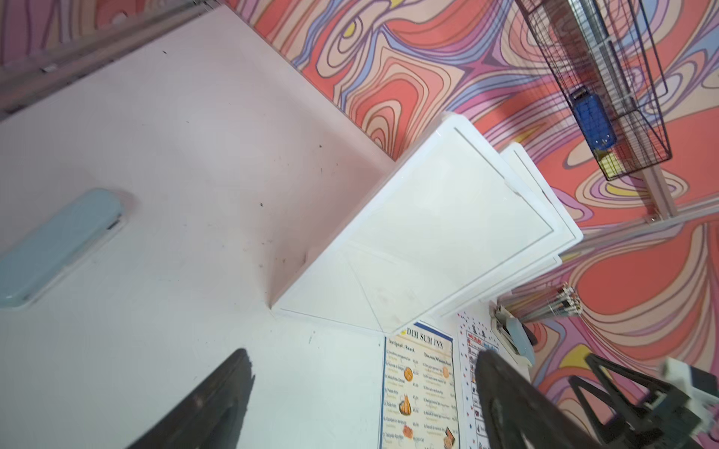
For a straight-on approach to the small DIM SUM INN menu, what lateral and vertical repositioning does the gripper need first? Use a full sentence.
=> The lateral and vertical move bringing the gripper in line with the small DIM SUM INN menu is 10.0 cm to the right and 38.5 cm down.
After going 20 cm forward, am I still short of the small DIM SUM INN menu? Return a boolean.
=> false
